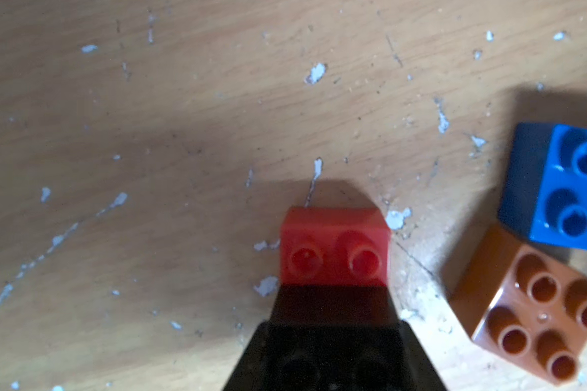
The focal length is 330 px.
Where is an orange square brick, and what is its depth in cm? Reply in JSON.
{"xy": [529, 308], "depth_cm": 9.6}
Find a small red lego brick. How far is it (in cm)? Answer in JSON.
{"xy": [333, 248], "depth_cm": 9.5}
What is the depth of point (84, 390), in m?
0.118
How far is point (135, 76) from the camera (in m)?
0.106
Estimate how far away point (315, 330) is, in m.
0.078
